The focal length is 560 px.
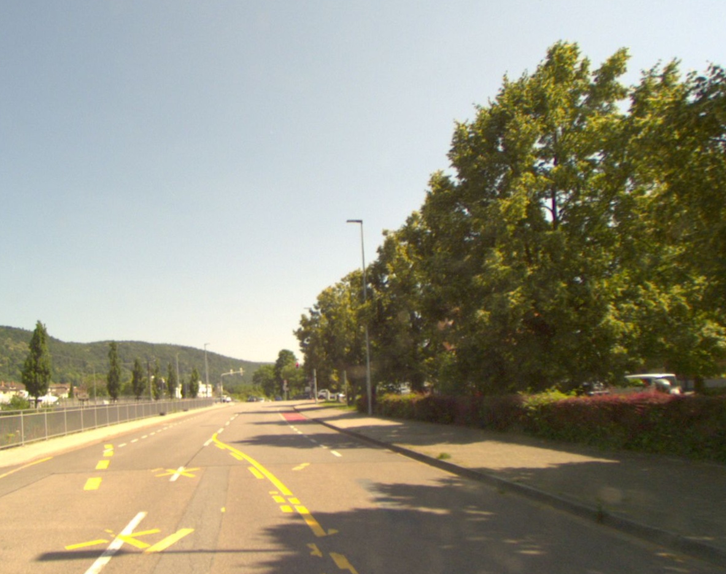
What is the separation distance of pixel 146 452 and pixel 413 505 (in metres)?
10.4

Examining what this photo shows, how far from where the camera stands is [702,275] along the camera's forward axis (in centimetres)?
1053

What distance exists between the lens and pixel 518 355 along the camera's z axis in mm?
16845

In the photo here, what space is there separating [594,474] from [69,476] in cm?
1011

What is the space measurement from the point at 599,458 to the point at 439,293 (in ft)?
24.7

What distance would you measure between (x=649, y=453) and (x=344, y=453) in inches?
261

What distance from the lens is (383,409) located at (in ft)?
90.1

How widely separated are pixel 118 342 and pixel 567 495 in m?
36.2

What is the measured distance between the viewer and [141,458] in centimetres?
1391

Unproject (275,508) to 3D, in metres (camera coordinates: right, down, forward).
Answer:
(-1.22, 3.14, 7.61)

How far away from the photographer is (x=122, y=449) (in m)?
16.7

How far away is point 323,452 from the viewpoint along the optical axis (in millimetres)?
15093

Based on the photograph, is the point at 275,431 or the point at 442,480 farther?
the point at 275,431

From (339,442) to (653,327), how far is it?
335 inches

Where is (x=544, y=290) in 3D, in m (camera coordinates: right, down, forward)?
(4.57, 0.25, 17.05)

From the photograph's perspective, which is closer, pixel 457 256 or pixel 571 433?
pixel 571 433

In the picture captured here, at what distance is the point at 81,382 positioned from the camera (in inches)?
1205

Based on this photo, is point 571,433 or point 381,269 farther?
point 381,269

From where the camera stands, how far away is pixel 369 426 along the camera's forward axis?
2247cm

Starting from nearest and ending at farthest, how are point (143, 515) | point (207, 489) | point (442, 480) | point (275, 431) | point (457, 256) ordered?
point (143, 515) → point (207, 489) → point (442, 480) → point (457, 256) → point (275, 431)

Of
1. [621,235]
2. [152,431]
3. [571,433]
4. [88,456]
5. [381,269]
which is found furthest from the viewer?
[381,269]

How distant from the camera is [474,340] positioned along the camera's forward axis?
16.5m

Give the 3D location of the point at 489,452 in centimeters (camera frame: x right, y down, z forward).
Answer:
(272, 376, 1327)
